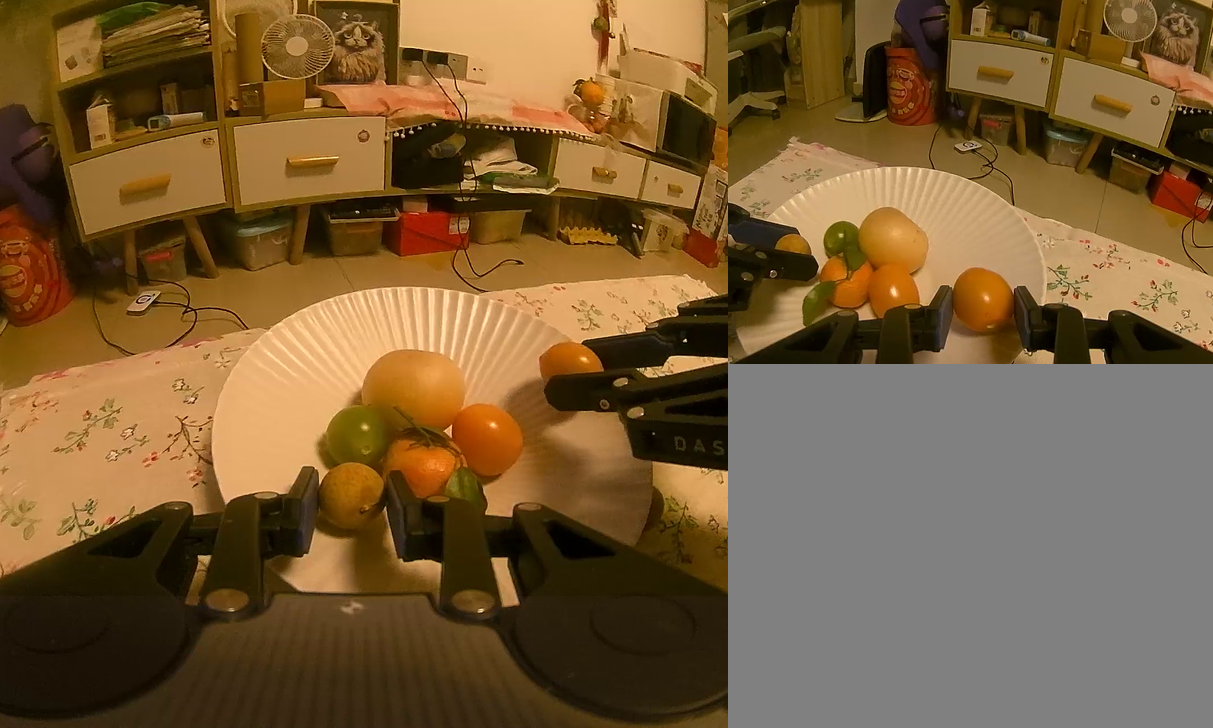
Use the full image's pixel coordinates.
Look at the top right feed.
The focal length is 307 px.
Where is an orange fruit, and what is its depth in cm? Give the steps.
Location: (983, 299)
Opposite edges: (982, 268), (982, 333)
Size in pixels = 333 - 268 = 65 px
Physical size: about 3.3 cm
Depth = focal length * physical size / size in pixels = 307 * 3.3 / 65 = 15.6 cm
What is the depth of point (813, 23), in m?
1.182
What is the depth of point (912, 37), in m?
0.986
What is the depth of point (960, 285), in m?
0.152
